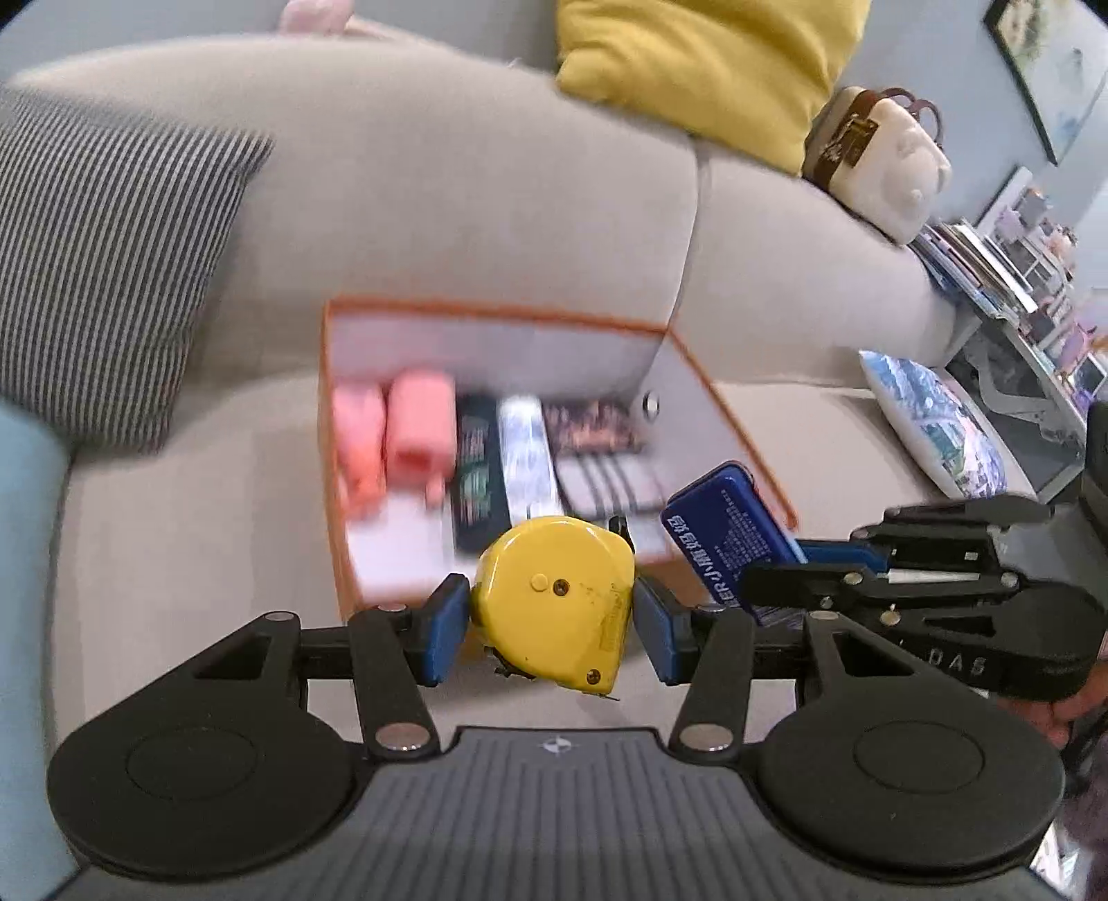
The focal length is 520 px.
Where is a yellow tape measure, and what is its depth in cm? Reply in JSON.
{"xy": [557, 599], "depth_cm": 14.3}
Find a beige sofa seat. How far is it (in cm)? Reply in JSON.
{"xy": [173, 554], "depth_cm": 27.7}
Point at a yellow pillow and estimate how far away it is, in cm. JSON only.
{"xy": [700, 62], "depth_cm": 41.3}
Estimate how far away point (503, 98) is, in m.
0.383
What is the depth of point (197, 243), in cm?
27.4
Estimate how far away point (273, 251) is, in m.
0.353
